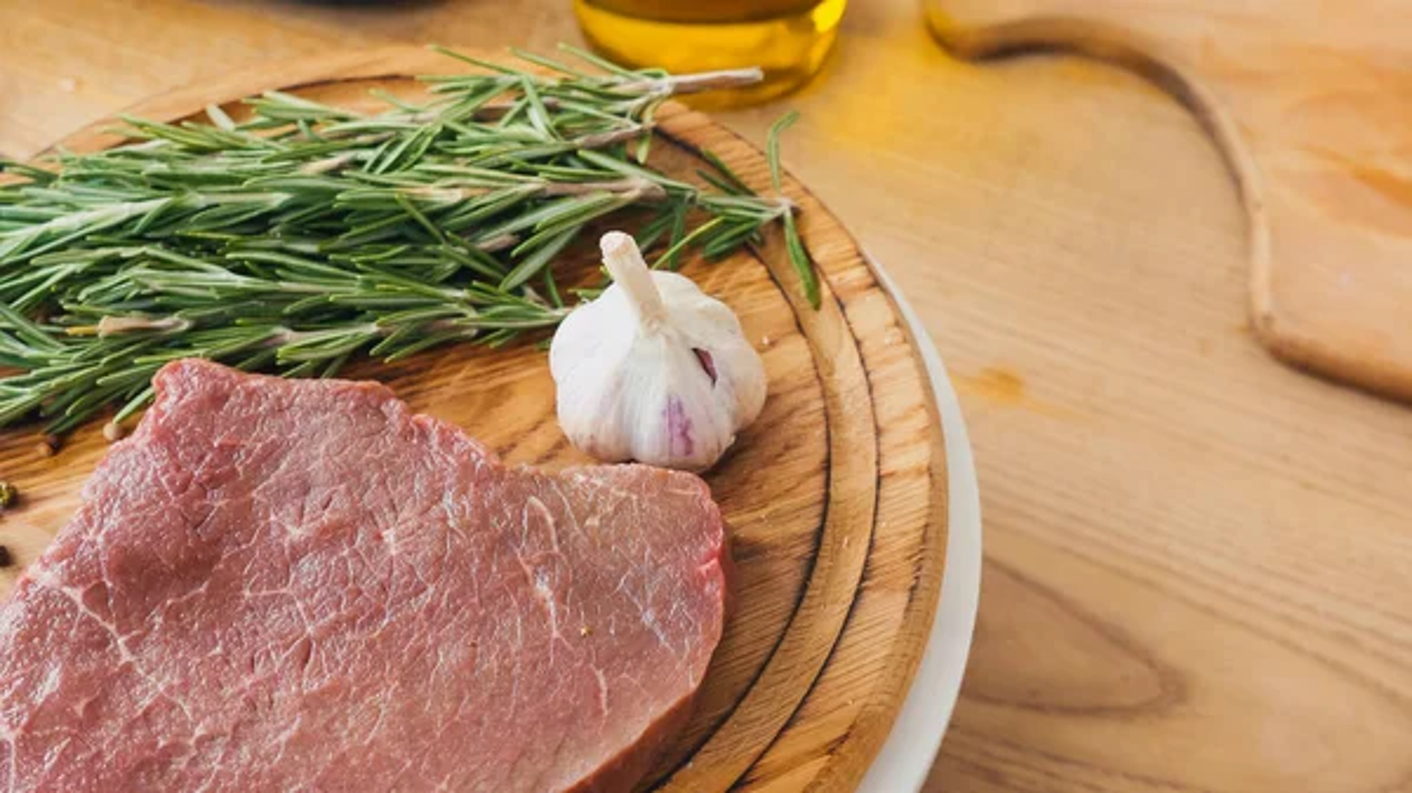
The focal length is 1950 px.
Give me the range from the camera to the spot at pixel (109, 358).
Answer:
48.8 centimetres
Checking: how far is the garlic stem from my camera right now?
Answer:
46.5 centimetres
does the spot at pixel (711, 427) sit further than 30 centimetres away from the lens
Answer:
Yes
